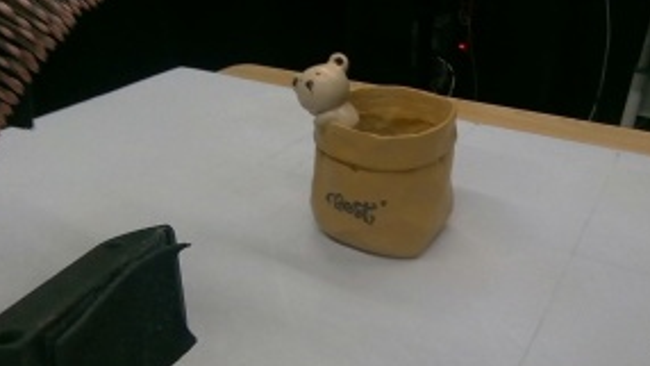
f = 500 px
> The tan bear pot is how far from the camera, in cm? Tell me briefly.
The depth is 24.5 cm.
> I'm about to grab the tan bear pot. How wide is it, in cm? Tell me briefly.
Roughly 7.5 cm.
